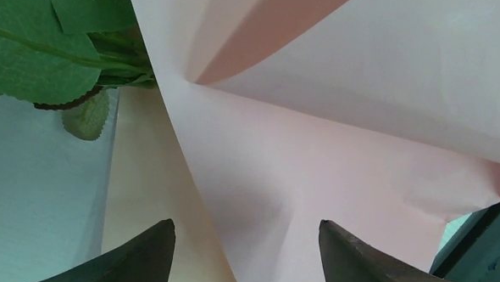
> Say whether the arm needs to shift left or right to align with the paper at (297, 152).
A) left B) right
B)
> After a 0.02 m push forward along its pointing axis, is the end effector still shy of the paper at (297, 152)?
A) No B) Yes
B)
